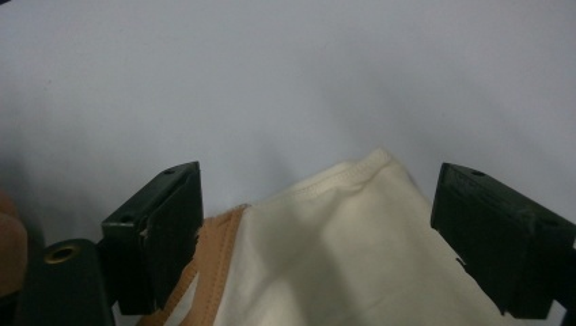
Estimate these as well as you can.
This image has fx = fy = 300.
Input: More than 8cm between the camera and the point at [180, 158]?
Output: Yes
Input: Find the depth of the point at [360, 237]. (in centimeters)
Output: 13.4cm
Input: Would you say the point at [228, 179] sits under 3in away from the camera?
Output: No
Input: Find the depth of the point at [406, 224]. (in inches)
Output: 5.3in
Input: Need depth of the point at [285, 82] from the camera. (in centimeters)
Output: 17.6cm
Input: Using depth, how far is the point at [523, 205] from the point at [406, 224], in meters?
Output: 0.070m
